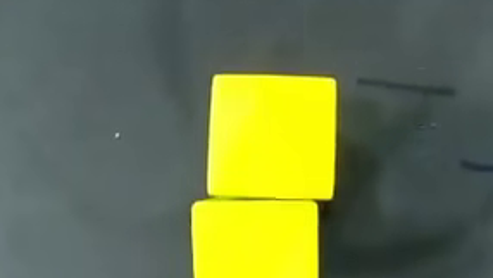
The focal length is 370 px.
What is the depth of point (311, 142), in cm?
8.7
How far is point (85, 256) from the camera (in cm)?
18.2
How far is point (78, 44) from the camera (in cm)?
18.0
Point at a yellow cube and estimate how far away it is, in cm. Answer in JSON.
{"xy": [274, 121], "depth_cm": 8.7}
